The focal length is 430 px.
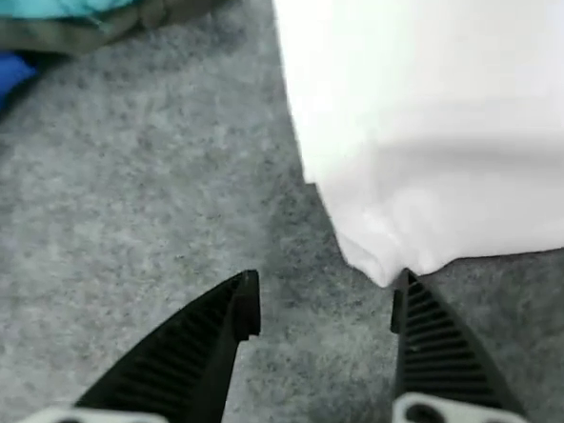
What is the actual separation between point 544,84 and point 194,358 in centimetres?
11.3

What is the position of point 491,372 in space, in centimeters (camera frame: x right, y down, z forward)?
(4.0, 3.1, 8.5)

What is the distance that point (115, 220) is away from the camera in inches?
5.24

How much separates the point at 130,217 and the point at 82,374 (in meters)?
0.06

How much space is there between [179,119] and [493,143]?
0.09 metres

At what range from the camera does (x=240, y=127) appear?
126mm

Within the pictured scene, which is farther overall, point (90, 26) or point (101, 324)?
point (101, 324)

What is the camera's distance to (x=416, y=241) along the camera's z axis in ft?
0.41

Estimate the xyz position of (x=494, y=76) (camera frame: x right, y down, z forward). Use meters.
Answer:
(0.057, -0.036, 0.118)

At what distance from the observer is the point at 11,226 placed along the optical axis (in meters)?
0.14

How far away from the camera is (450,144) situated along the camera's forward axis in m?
0.12

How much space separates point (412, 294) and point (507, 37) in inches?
2.85

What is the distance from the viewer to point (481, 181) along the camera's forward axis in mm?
124

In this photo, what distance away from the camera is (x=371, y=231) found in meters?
0.13

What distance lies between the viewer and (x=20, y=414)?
5.81 inches

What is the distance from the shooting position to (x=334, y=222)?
0.13m

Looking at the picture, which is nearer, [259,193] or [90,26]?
[90,26]

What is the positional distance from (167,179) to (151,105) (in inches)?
0.86

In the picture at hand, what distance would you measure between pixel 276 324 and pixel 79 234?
0.222ft

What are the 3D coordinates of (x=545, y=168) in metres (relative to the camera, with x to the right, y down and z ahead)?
(0.073, -0.012, 0.122)
